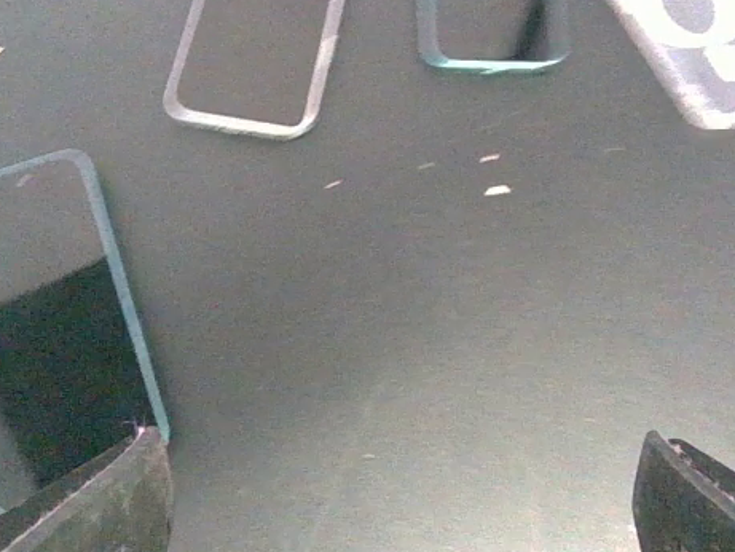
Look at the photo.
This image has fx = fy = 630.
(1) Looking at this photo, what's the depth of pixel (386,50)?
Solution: about 32.4 cm
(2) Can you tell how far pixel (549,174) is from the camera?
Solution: about 30.6 cm
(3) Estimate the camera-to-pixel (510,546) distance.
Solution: about 25.6 cm
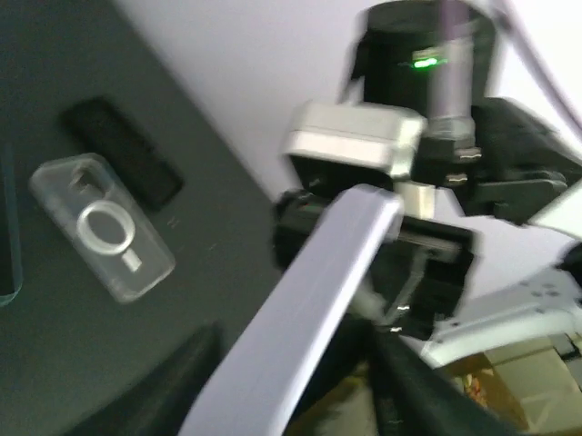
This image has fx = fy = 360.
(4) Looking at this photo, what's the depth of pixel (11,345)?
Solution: about 25.3 cm
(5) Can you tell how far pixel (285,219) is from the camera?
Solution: about 17.3 cm
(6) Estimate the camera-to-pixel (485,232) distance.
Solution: about 69.8 cm
